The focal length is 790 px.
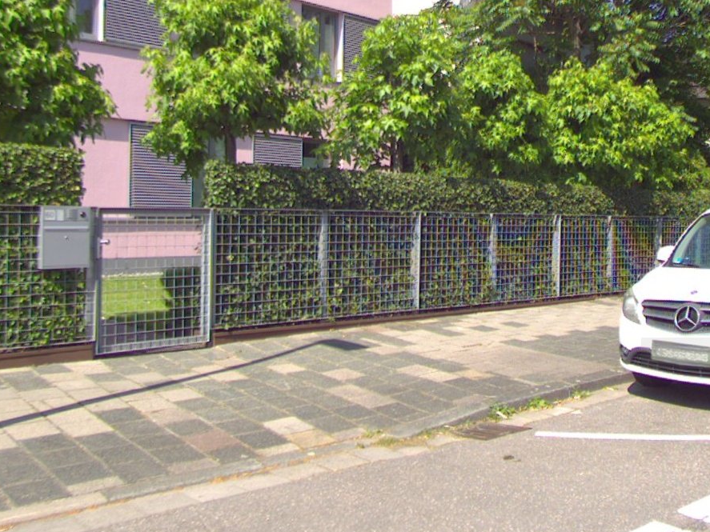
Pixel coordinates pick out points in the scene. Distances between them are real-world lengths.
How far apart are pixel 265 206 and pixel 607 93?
656cm

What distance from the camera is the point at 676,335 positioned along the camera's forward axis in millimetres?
6388

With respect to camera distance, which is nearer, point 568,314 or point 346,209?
point 346,209

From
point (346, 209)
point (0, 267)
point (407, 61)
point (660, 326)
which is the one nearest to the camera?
point (660, 326)

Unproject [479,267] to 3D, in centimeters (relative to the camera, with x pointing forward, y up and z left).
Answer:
(1095, -2, -171)

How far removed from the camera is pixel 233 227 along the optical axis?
844 cm

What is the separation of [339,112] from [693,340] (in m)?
5.65

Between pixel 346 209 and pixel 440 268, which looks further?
pixel 440 268

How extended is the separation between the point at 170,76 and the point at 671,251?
541cm

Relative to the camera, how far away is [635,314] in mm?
7014

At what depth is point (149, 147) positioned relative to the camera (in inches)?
345

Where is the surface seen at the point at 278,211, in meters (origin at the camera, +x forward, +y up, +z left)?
(8.76, 0.58, 0.84)

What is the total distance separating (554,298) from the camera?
467 inches

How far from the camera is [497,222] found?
36.2ft

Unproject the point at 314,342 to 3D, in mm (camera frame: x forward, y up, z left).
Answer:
(8425, -768, 417)

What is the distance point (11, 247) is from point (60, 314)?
0.72 metres

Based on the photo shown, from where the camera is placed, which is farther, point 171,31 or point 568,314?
point 568,314

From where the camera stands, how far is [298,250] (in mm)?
9043

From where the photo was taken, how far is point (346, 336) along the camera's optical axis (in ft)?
28.9

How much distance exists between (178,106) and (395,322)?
3.55 m

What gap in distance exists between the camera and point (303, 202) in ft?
29.5

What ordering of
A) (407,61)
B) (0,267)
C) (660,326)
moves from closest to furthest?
(660,326), (0,267), (407,61)

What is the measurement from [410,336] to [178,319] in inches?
101
